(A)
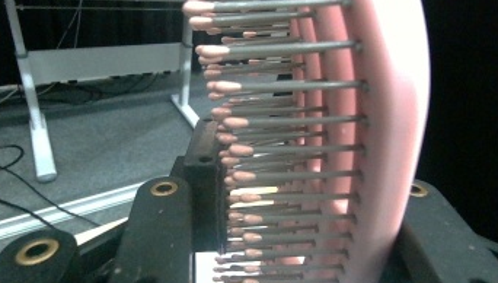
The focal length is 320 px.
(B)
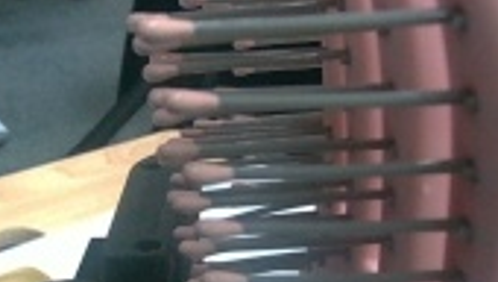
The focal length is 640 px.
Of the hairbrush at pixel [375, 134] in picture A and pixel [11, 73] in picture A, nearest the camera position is the hairbrush at pixel [375, 134] in picture A.
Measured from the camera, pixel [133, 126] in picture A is 164 cm away.
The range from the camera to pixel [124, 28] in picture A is 160 cm.
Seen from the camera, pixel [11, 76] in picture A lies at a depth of 153 cm.
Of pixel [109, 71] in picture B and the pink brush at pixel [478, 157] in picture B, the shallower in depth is the pink brush at pixel [478, 157] in picture B.
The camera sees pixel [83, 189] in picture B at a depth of 54 cm.
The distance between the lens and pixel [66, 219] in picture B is 49 cm.
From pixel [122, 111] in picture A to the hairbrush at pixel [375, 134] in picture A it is 183 cm.
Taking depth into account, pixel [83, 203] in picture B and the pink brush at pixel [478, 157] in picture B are 49 cm apart.
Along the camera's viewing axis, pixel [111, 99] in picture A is 181 cm out.
